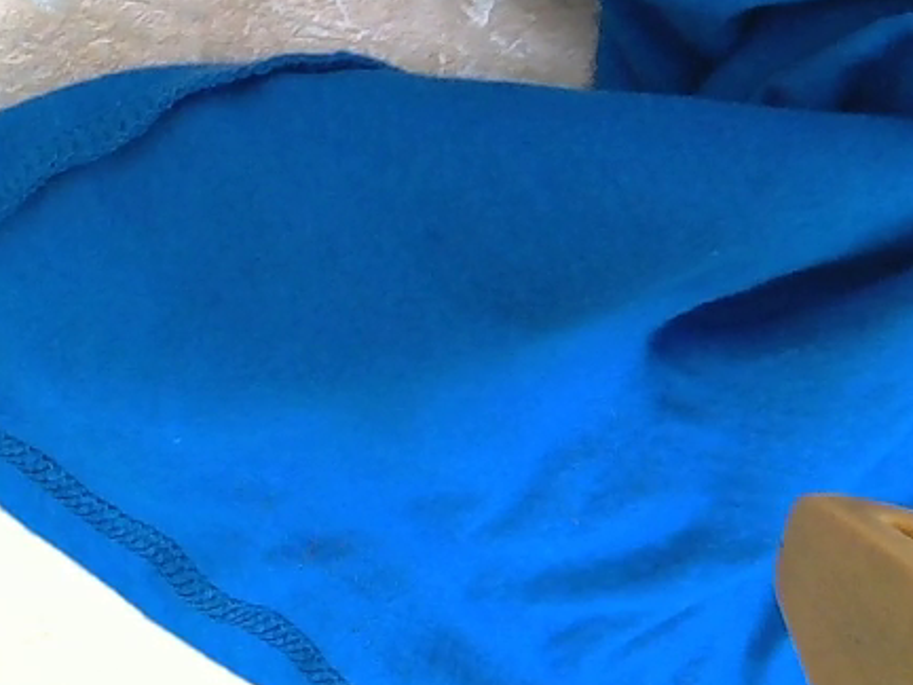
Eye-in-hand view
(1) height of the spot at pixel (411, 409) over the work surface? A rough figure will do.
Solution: ~1 inch
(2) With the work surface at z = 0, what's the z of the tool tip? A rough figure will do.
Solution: ~2 inches
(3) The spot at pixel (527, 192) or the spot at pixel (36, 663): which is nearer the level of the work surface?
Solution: the spot at pixel (36, 663)
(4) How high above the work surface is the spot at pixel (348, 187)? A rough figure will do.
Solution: ~1 inch
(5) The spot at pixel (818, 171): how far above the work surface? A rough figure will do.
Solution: ~2 inches
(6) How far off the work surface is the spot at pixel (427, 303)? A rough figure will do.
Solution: ~1 inch
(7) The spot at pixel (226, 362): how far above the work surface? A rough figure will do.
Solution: ~1 inch
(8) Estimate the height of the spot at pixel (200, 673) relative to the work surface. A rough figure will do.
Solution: ~0 inches
